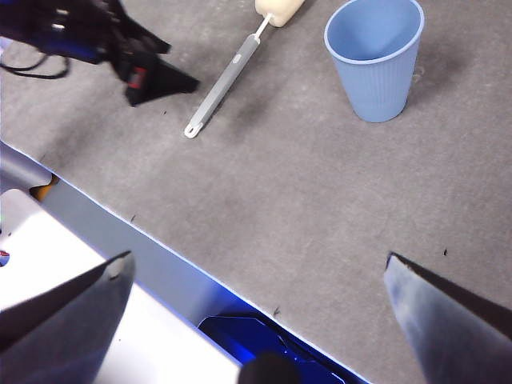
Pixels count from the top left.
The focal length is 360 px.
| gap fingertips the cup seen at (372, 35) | 29.3 cm |
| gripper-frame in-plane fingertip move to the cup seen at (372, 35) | right: 10.5 cm, up: 8.6 cm |
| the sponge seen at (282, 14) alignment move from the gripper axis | right: 2.7 cm, up: 11.7 cm |
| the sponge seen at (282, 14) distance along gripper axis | 41.1 cm |
